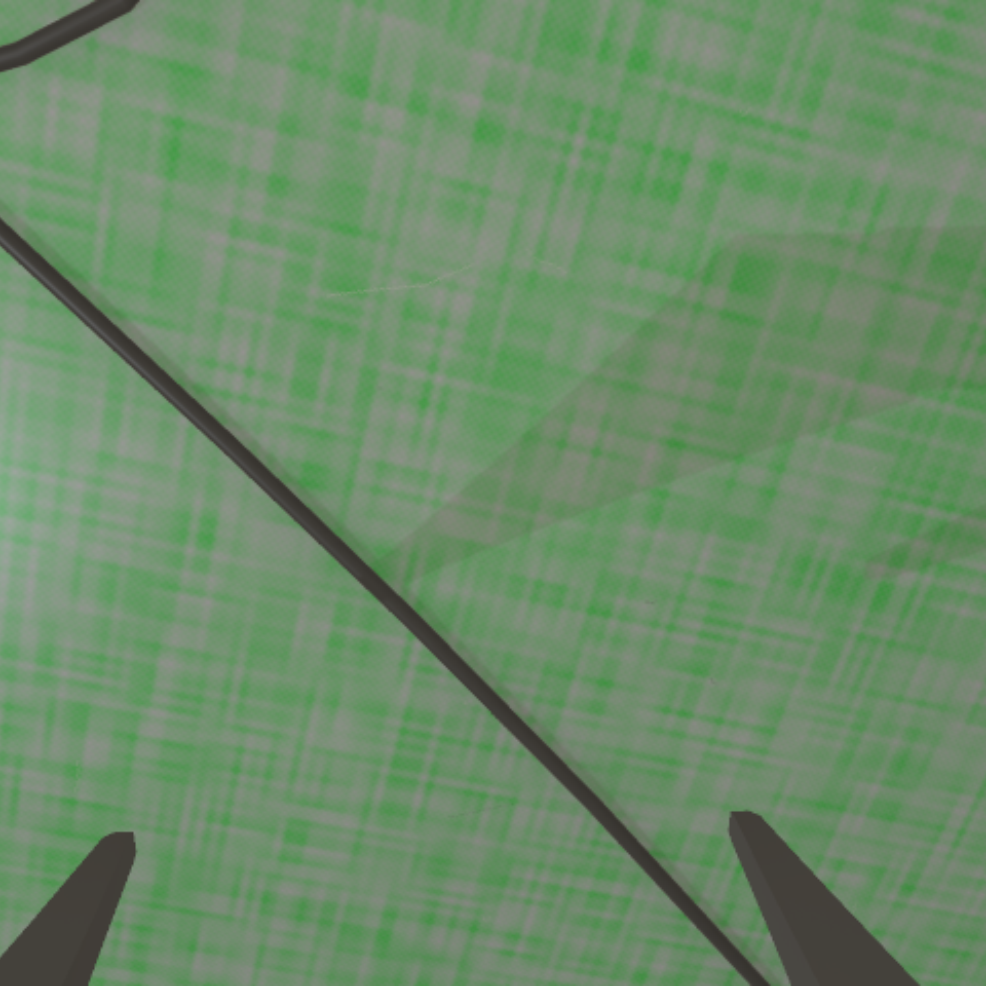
the surface at [952, 381] distance from fingertips (cm): 12.2
the surface at [243, 639] or the surface at [91, 15] nearest fingertips: surface at [243, 639]
